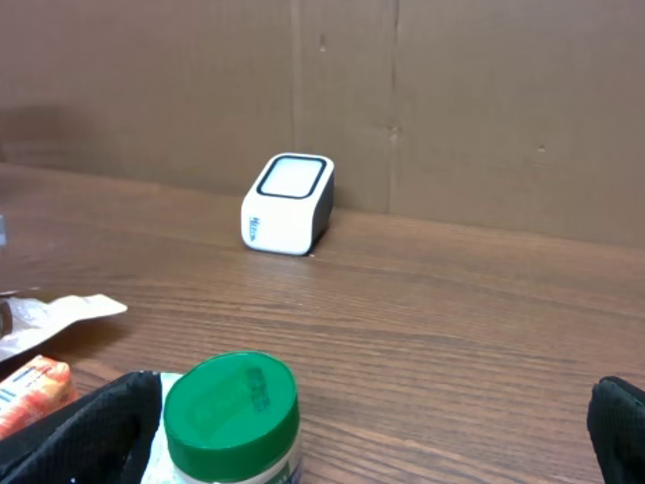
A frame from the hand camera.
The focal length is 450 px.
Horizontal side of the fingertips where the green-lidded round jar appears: left
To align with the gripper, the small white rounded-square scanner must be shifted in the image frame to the right.
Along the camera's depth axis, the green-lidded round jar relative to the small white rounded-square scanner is closer.
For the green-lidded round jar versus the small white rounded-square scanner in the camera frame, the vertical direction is down.
